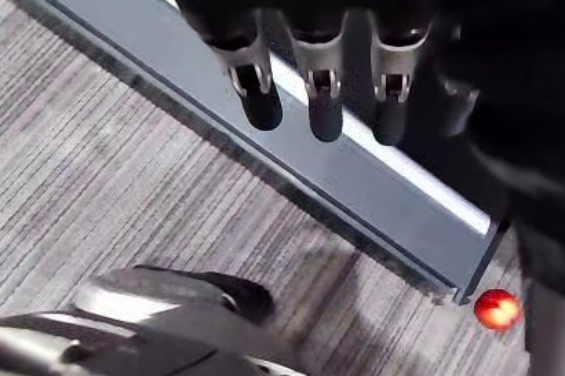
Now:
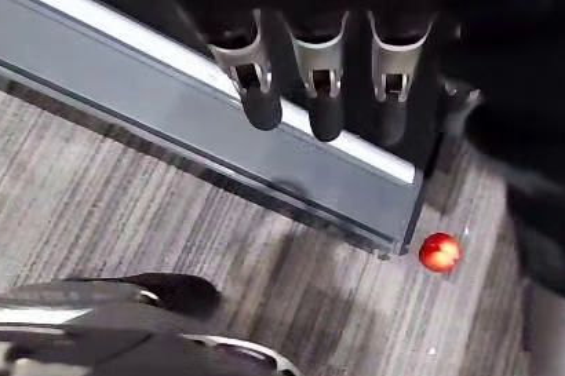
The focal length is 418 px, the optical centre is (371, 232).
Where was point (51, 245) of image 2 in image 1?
[136, 230]
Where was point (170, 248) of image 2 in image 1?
[238, 252]
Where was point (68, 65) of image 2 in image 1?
[192, 72]
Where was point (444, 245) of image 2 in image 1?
[503, 303]
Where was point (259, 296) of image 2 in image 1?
[309, 316]
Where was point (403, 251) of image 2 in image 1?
[463, 301]
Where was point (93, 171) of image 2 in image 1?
[186, 169]
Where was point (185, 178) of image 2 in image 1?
[265, 189]
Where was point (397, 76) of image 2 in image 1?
on the gripper
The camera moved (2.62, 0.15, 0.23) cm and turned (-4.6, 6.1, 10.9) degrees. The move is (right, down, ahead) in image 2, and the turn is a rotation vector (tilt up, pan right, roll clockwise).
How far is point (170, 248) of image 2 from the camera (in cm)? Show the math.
In image 1: (238, 252)
Lens distortion: small
Without the rotation = (238, 252) rotated by (4.6, -6.1, -10.9) degrees = (191, 249)
Parallax in x = 191 − 170 = 21 px
Pixels from centre = 191 − 371 = -180 px
Depth = (focal length × move right − pixels from centre × move ahead) / parallax = (418 × 2.62 − (-180) × 0.23) / 21 = (1095.16 − (-41.4)) / 21 = 1136.56 / 21 = 54.1 cm
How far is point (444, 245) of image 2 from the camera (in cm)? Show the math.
In image 1: (503, 303)
Lens distortion: small
Without the rotation = (503, 303) rotated by (4.6, -6.1, -10.9) degrees = (462, 246)
Parallax in x = 462 − 444 = 18 px
Pixels from centre = 462 − 371 = 91 px
Depth = (focal length × move right − pixels from centre × move ahead) / parallax = (418 × 2.62 − 91 × 0.23) / 18 = (1095.16 − 20.93) / 18 = 1074.23 / 18 = 59.7 cm
